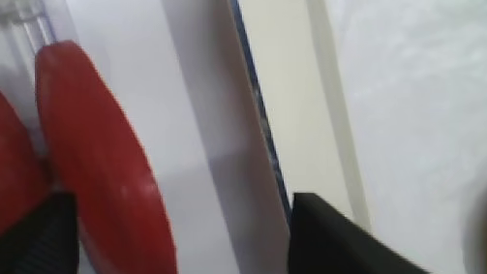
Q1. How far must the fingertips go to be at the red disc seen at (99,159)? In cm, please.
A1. 3.0 cm

